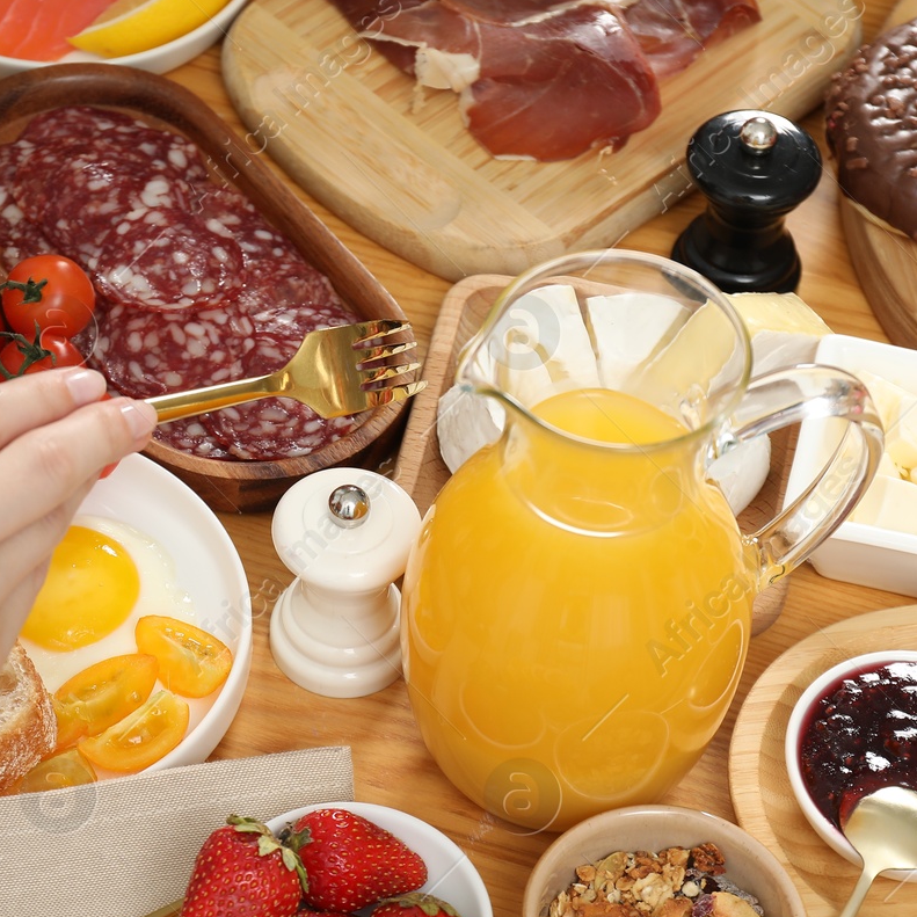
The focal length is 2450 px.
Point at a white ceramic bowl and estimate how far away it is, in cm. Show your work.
Location: (195, 577)
Edges: (151, 771), (191, 493)
Apparent size = √((191 − 151)² + (771 − 493)²) = 281 px
Actual size ≈ 8.5 cm
Distance from the camera = focal length × actual size ÷ apparent size = 2450 × 8.5 ÷ 281 = 74.1 cm
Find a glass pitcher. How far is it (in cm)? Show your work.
Location: (606, 540)
Edges: (512, 819), (690, 274)
Apparent size = √((690 − 512)² + (819 − 274)²) = 573 px
Actual size ≈ 14.6 cm
Distance from the camera = focal length × actual size ÷ apparent size = 2450 × 14.6 ÷ 573 = 62.4 cm
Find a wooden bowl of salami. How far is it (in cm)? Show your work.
Location: (228, 168)
Edges: (13, 79), (384, 457)
Apparent size = √((384 − 13)² + (457 − 79)²) = 530 px
Actual size ≈ 17.7 cm
Distance from the camera = focal length × actual size ÷ apparent size = 2450 × 17.7 ÷ 530 = 81.8 cm
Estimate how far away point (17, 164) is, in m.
0.820
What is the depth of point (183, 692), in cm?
71.6
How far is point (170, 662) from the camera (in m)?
0.716
